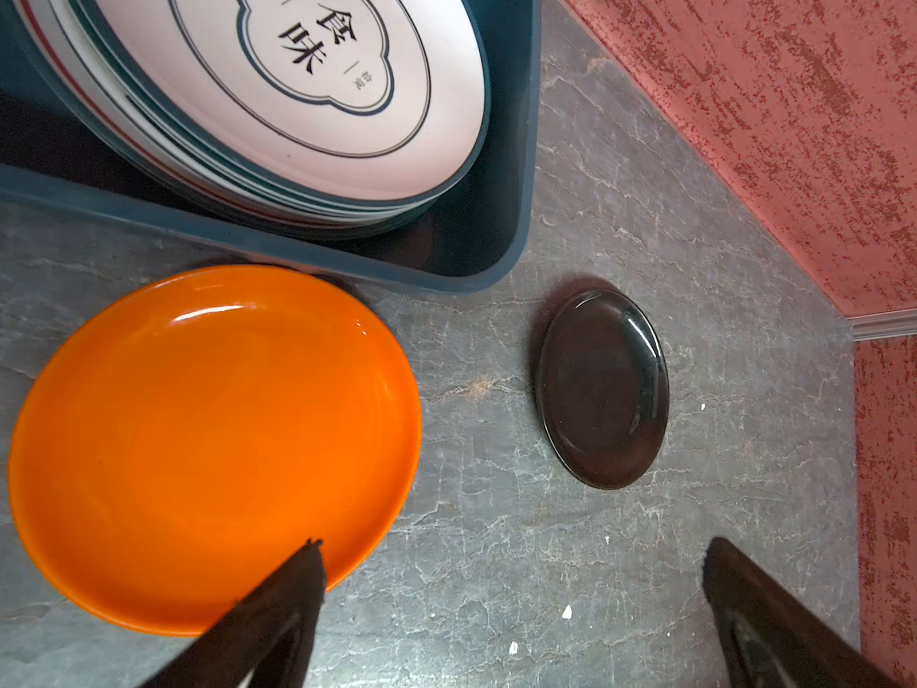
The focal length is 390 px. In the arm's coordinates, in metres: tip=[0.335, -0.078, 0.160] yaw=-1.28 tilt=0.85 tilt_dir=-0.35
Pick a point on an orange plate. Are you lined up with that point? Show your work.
Orange plate: pixel (207, 446)
Spot straight below the gripper: (364, 487)
Error right in the image ≈ -0.068 m
Error up in the image ≈ 0.023 m
Image right, in the arm's axes = (cos(yaw), sin(yaw)) = (cos(-1.28), sin(-1.28)) = (0.287, -0.958)
Image up, in the arm's axes = (-sin(yaw), cos(yaw)) = (0.958, 0.287)
Move = error right × image right + error up × image up = -0.068 × (0.287, -0.958) + 0.023 × (0.958, 0.287) = (0.003, 0.072) m
New position = tip + move = (0.335, -0.078) + (0.003, 0.072) = (0.338, -0.006) m
Length of the move = √(0.003² + 0.072²) = 0.072 m
Lined up (within 0.02 m)? 0.072 ≥ 0.02, so no
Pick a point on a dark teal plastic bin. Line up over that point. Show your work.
Dark teal plastic bin: pixel (522, 178)
Spot straight below the gripper: (364, 487)
Error right in the image ≈ 0.058 m
Error up in the image ≈ 0.154 m
Image right, in the arm's axes = (cos(yaw), sin(yaw)) = (cos(-1.28), sin(-1.28)) = (0.287, -0.958)
Image up, in the arm's axes = (-sin(yaw), cos(yaw)) = (0.958, 0.287)
Move = error right × image right + error up × image up = 0.058 × (0.287, -0.958) + 0.154 × (0.958, 0.287) = (0.164, -0.011) m
New position = tip + move = (0.335, -0.078) + (0.164, -0.011) = (0.499, -0.089) m
Length of the move = √(0.164² + (-0.011)²) = 0.164 m
Lined up before moving (within 0.02 m)? 0.164 ≥ 0.02, so no
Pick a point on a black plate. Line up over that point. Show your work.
Black plate: pixel (602, 393)
Spot straight below the gripper: (364, 487)
Error right in the image ≈ 0.185 m
Error up in the image ≈ 0.051 m
Image right, in the arm's axes = (cos(yaw), sin(yaw)) = (cos(-1.28), sin(-1.28)) = (0.287, -0.958)
Image up, in the arm's axes = (-sin(yaw), cos(yaw)) = (0.958, 0.287)
Move = error right × image right + error up × image up = 0.185 × (0.287, -0.958) + 0.051 × (0.958, 0.287) = (0.102, -0.163) m
New position = tip + move = (0.335, -0.078) + (0.102, -0.163) = (0.437, -0.241) m
Length of the move = √(0.102² + (-0.163)²) = 0.192 m
Lined up before moving (within 0.02 m)? 0.192 ≥ 0.02, so no
